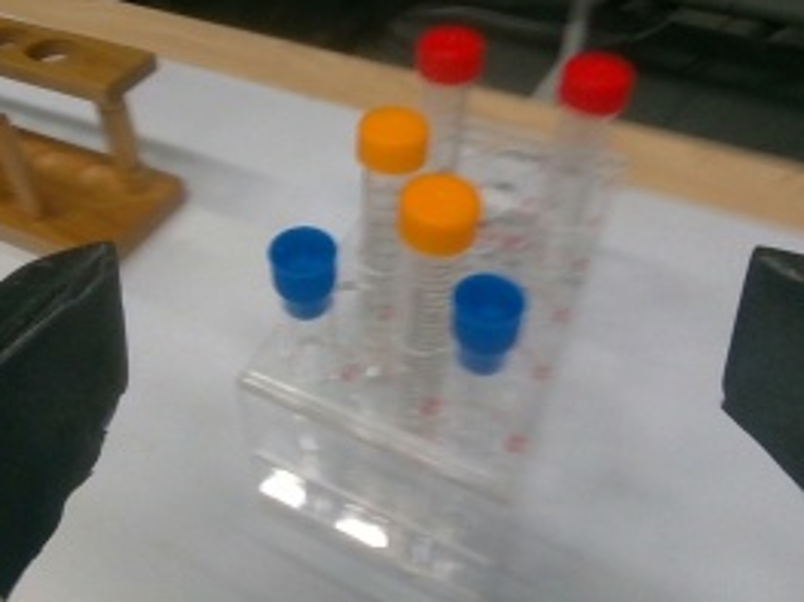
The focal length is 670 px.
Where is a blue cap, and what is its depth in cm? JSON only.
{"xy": [490, 294], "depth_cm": 14.7}
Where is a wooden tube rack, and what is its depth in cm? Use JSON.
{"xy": [53, 197], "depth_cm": 33.4}
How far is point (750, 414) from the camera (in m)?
0.085
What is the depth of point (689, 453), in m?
0.245
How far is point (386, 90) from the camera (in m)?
0.479
